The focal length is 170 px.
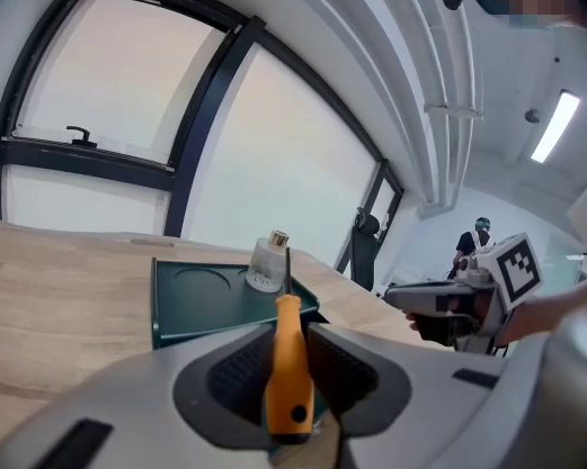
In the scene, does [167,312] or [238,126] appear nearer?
[167,312]

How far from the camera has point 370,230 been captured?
1215 millimetres

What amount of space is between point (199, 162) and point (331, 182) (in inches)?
38.44

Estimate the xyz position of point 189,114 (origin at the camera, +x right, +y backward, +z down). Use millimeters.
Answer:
(-402, -532, -484)

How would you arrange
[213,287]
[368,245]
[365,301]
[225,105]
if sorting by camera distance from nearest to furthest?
1. [213,287]
2. [365,301]
3. [225,105]
4. [368,245]

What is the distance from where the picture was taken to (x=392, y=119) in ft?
3.290

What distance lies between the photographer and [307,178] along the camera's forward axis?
1.154m

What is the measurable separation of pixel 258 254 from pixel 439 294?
0.795 feet

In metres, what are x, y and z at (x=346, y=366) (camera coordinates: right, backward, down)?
(0.027, -0.069, 0.065)

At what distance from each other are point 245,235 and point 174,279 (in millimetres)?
826

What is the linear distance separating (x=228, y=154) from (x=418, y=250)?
313.2cm

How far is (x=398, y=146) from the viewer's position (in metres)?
1.301

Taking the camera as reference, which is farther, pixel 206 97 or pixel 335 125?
pixel 335 125

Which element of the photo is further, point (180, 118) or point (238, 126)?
point (238, 126)

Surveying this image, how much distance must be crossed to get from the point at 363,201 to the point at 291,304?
1.836 m

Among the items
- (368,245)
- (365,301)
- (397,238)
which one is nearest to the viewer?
(365,301)

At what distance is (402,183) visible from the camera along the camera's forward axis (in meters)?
2.130

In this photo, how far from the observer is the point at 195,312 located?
0.160 meters

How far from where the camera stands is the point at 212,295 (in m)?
0.202

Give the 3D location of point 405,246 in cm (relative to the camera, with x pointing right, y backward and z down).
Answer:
(185.6, -257.0, 19.1)

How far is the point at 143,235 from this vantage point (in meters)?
0.388

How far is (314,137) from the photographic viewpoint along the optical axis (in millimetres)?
1062

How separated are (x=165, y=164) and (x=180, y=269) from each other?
0.606m
